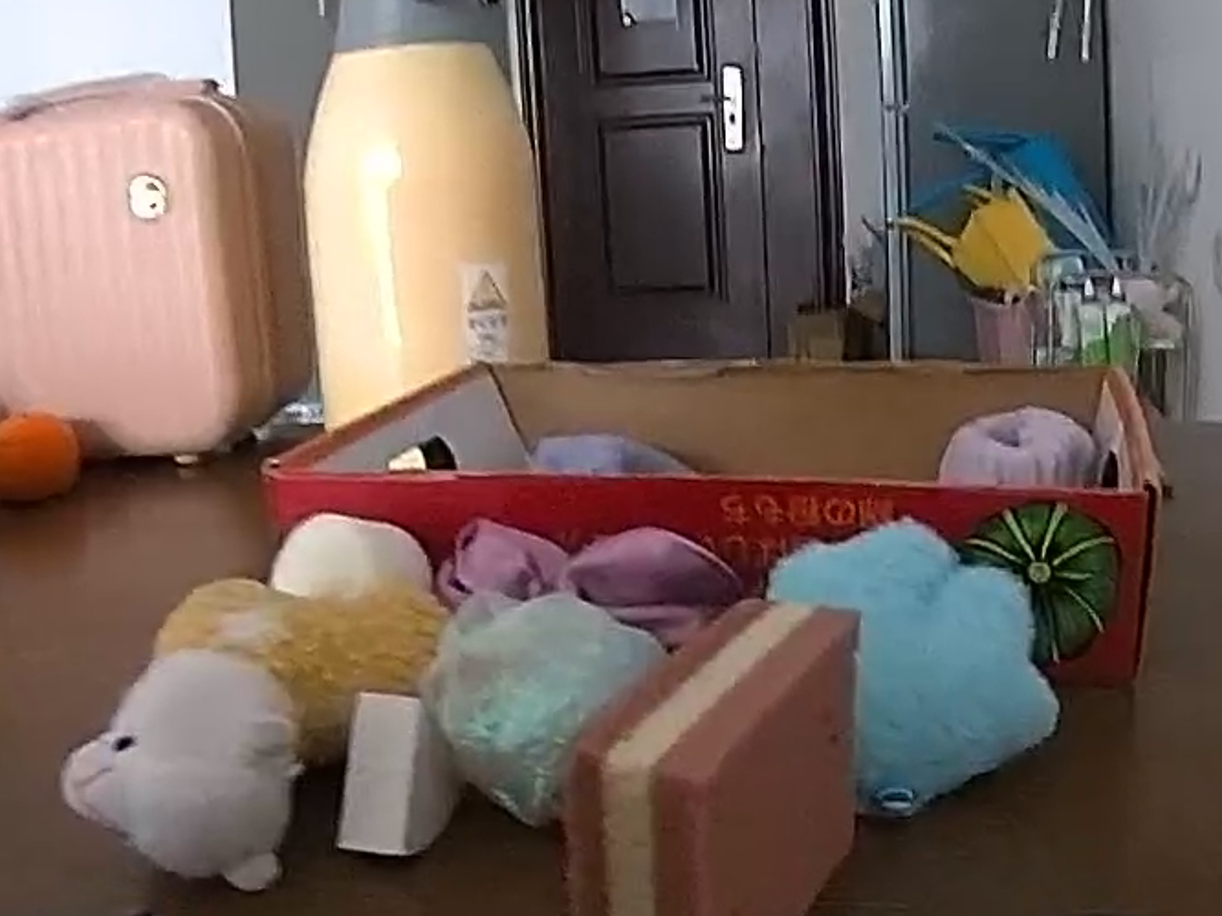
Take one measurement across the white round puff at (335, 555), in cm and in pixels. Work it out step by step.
Actual size: about 5.4 cm
Edges: (275, 555), (428, 557)
Size in the image = sqrt((428 - 275)^2 + (557 - 555)^2) = 153 px
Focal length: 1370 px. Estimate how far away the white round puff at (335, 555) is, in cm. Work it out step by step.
Distance from the camera = focal length * actual size / size in the image = 1370 * 5.4 / 153 = 48.4 cm
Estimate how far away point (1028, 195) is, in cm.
257.9
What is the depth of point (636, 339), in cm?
516.7
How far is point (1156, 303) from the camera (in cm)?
212.7
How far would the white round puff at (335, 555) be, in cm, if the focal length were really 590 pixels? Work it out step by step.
Distance from the camera = focal length * actual size / size in the image = 590 * 5.4 / 153 = 20.8 cm
